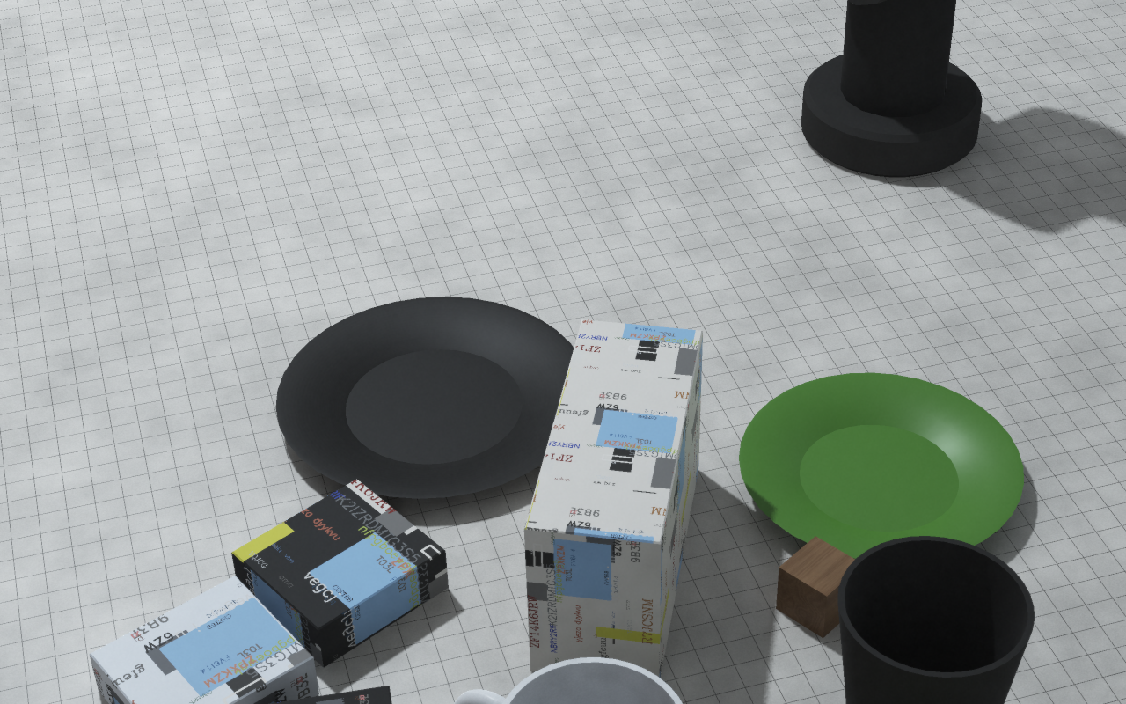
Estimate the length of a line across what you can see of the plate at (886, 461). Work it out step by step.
True size ≈ 16.0 cm
Endpoints: (742, 478), (1016, 447)
Size in the image = sqrt((1016 - 742)^2 + (478 - 447)^2) = 276 px
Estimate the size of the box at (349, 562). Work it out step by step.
True size ≈ 8.9 cm
Endpoints: (271, 613), (411, 523)
Size in the image = sqrt((411 - 271)^2 + (613 - 523)^2) = 166 px
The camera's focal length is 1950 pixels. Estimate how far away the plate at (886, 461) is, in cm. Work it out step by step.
Depth = focal length * true size / size in the image = 1950 * 16.0 / 276 = 113.0 cm
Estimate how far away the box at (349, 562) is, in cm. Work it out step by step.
Depth = focal length * true size / size in the image = 1950 * 8.9 / 166 = 104.5 cm
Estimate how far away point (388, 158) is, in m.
1.39
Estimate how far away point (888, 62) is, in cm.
132.7
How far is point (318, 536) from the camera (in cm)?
104.7
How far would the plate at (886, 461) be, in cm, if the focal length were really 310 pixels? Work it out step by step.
Depth = focal length * true size / size in the image = 310 * 16.0 / 276 = 18.0 cm
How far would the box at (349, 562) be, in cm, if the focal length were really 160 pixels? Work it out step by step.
Depth = focal length * true size / size in the image = 160 * 8.9 / 166 = 8.6 cm
